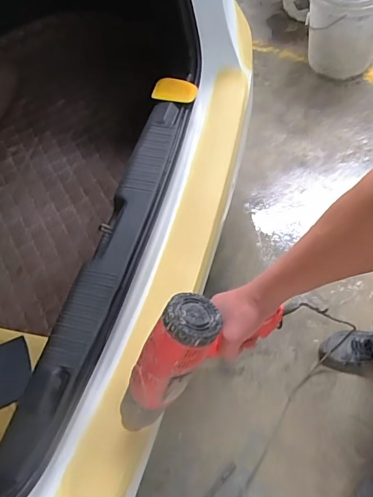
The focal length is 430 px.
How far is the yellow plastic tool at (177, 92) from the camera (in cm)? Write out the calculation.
Edges: (153, 87), (197, 93)
Real span across the view: about 9.5 cm
Span in pixels = sqrt((197 - 153)^2 + (93 - 87)^2) = 44 px
Distance from the camera = focal length * real span / span in pixels = 430 * 9.5 / 44 = 92.8 cm
